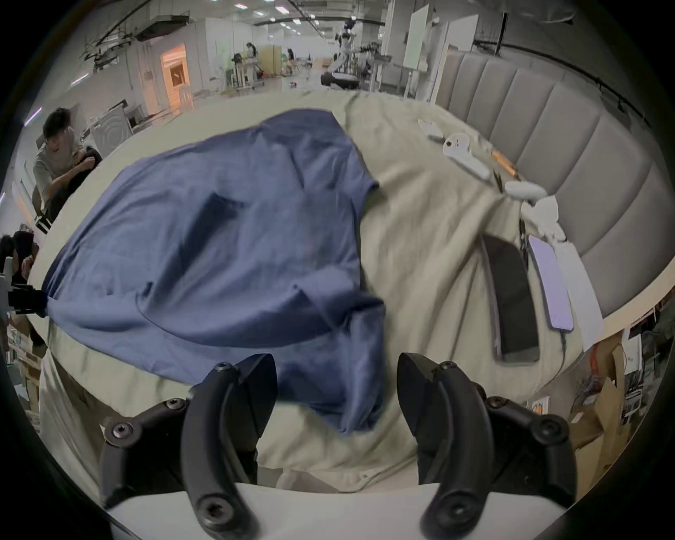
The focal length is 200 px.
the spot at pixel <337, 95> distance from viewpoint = 57 cm
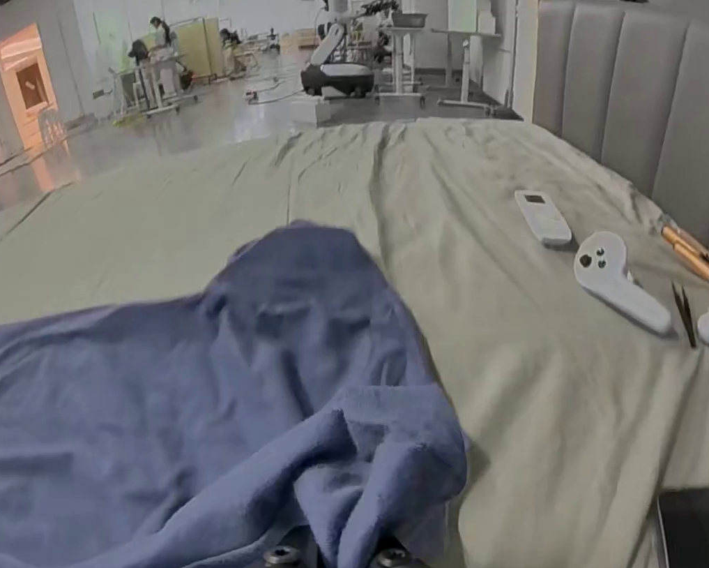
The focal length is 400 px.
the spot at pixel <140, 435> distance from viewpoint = 26 cm
